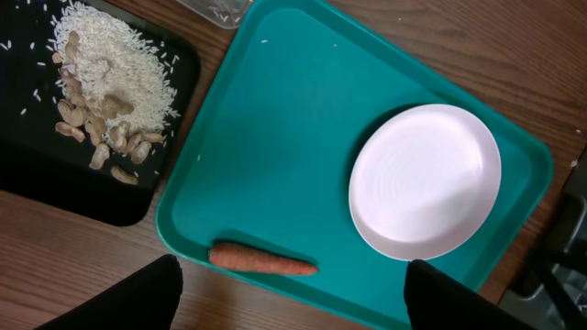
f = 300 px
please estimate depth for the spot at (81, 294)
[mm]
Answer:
335 millimetres
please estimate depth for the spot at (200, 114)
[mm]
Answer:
294 millimetres
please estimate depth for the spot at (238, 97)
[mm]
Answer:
307 millimetres
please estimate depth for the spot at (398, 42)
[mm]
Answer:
316 millimetres
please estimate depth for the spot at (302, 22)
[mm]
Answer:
297 millimetres
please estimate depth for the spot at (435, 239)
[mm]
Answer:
374 millimetres
